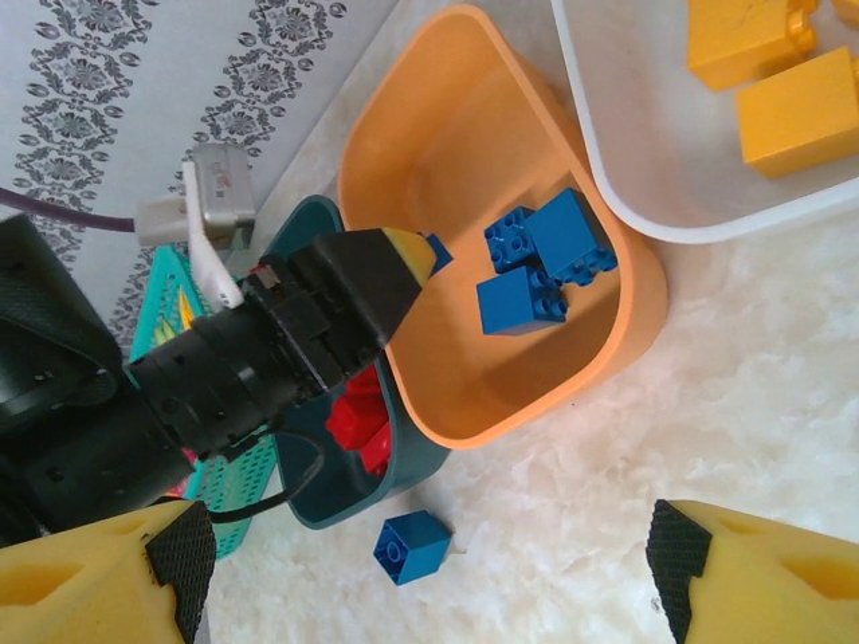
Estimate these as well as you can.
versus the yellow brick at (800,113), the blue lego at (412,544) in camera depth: farther
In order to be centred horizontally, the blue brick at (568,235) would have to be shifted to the left.
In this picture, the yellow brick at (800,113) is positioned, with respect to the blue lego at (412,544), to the right.
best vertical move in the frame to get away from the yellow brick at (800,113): down
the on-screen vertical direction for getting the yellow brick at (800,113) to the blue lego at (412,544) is down
